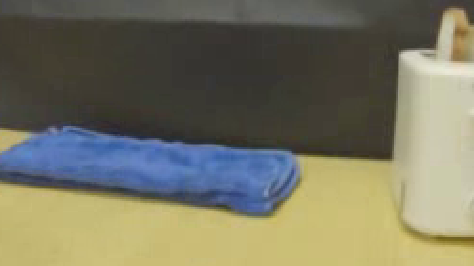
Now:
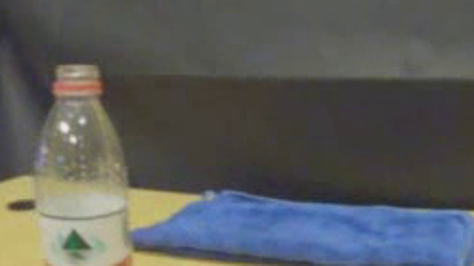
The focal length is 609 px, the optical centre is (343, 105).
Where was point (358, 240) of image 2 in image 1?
[172, 170]
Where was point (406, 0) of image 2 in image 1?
out of view
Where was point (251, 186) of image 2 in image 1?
[92, 127]
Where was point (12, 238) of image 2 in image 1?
out of view
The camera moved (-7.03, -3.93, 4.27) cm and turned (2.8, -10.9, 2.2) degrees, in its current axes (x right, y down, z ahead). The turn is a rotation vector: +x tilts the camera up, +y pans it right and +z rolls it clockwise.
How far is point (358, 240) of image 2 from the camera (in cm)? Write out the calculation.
In image 1: (172, 170)
Lens distortion: too large to triangulate
Depth by eye: about 59.1 cm
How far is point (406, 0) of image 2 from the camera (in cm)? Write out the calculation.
In image 1: out of view, so can't triangulate
Depth by eye: about 74.1 cm
